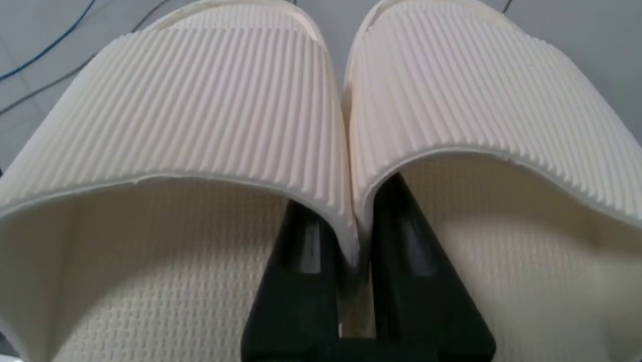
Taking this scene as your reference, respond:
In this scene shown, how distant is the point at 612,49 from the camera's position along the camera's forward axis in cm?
38.6

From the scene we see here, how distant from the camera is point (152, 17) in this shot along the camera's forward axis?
98.8 centimetres

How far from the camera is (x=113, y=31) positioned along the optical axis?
0.960 metres

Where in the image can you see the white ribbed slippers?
[210,101]

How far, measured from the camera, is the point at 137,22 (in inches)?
38.57

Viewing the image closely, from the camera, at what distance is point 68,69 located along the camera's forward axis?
3.031 feet
